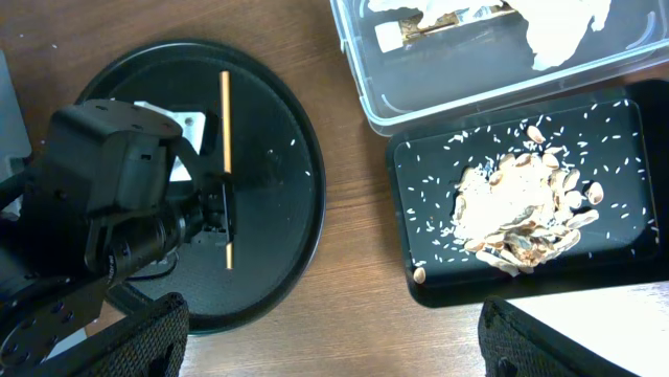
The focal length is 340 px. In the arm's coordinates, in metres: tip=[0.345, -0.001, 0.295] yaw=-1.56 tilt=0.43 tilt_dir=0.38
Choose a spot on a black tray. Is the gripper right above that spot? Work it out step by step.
Black tray: at (619, 258)
Where the gripper would land: (375, 211)
Error right in the image ≈ 0.255 m
Error up in the image ≈ -0.043 m
Image right, in the arm's axes = (cos(yaw), sin(yaw)) = (cos(-1.56), sin(-1.56)) = (0.011, -1.000)
Image up, in the arm's axes = (-sin(yaw), cos(yaw)) = (1.000, 0.011)
Move = error right × image right + error up × image up = 0.255 × (0.011, -1.000) + (-0.043) × (1.000, 0.011) = (-0.040, -0.255) m
New position = tip + move = (0.345, -0.001) + (-0.040, -0.255) = (0.305, -0.256) m
Length of the move = √((-0.040)² + (-0.255)²) = 0.258 m
Lined up (within 0.02 m)? 0.258 ≥ 0.02, so no
